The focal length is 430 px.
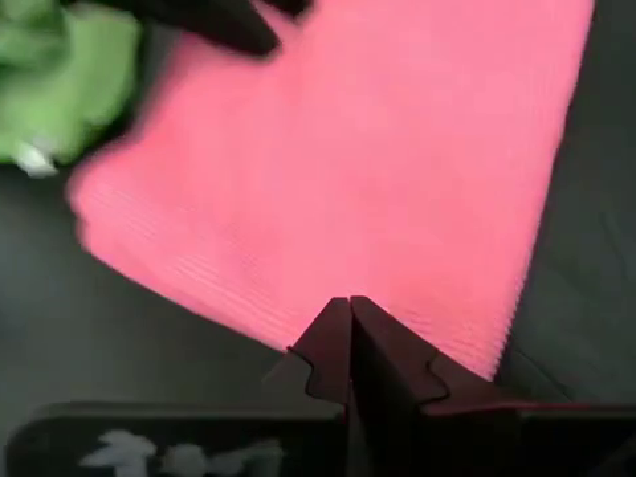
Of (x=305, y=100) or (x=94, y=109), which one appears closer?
(x=305, y=100)

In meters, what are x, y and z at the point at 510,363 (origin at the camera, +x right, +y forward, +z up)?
(0.052, 0.117, -0.034)

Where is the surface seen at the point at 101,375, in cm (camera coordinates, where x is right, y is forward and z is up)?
(-8.6, 16.6, -5.4)

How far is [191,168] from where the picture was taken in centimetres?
17.6

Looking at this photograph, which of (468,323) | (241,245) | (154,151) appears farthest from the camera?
(154,151)

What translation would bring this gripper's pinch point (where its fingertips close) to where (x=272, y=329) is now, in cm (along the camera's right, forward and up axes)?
(-2.2, 3.3, -1.1)

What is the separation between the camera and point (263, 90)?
17.7 cm

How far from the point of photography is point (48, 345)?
0.601ft

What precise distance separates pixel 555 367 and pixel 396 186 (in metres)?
0.07

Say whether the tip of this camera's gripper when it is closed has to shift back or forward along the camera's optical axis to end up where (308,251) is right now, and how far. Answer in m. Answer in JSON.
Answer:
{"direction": "forward", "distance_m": 0.035}

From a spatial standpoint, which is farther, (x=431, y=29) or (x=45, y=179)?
(x=45, y=179)

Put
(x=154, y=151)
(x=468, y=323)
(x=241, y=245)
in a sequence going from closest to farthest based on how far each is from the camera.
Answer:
(x=468, y=323)
(x=241, y=245)
(x=154, y=151)

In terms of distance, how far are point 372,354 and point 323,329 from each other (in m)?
0.01

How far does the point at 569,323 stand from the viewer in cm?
11.4

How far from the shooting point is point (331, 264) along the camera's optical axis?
13.9 centimetres

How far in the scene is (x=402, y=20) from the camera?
0.16 metres

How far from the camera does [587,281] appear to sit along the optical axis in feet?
0.38

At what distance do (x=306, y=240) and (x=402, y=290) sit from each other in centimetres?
3.7

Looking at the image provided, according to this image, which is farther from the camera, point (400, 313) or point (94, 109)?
point (94, 109)

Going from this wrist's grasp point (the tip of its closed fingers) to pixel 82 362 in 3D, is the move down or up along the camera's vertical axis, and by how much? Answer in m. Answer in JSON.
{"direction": "down", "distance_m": 0.032}

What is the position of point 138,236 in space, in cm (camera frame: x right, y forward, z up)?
(-7.3, 17.2, 0.1)

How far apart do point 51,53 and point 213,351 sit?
0.20 metres

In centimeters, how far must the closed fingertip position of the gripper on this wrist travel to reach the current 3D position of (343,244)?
3.5

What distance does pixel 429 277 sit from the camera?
0.13 m

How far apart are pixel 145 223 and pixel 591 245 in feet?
0.51

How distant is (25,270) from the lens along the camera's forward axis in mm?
206

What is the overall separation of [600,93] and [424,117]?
0.172ft
